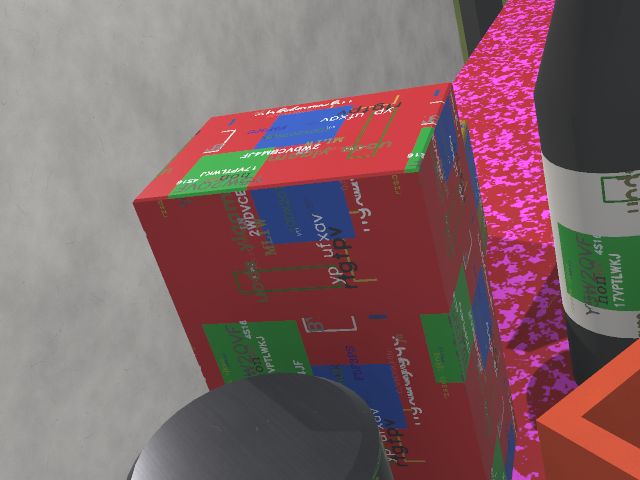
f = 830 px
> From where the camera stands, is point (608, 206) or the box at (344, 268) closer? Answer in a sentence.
In the comparison between point (608, 206) and the box at (344, 268), the closer to the camera is the box at (344, 268).
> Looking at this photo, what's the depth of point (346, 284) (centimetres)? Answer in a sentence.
Seen from the camera, point (346, 284) lies at a depth of 26.2 centimetres.
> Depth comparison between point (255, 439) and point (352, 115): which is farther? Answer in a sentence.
Comparing point (352, 115) and point (255, 439), the more distant object is point (352, 115).
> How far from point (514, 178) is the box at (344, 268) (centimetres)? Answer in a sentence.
The vector from the box at (344, 268) to point (514, 178) has a length of 33.4 centimetres.
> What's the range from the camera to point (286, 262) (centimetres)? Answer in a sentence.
The distance between the lens and point (286, 262) is 26.4 centimetres.
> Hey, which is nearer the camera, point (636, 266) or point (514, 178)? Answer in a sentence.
Between point (636, 266) and point (514, 178), the one closer to the camera is point (636, 266).
